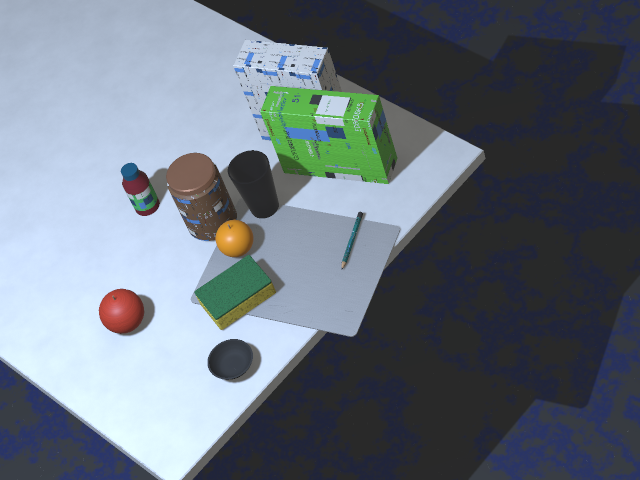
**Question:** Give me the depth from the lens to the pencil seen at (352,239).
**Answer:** ~2.7 m

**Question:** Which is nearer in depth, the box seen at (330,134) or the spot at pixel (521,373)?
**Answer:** the box seen at (330,134)

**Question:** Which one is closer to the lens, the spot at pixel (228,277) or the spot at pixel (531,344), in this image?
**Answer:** the spot at pixel (228,277)

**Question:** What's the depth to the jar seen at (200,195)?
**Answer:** ~2.7 m

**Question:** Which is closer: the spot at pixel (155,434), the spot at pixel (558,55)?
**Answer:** the spot at pixel (155,434)

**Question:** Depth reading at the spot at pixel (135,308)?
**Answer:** ~2.7 m

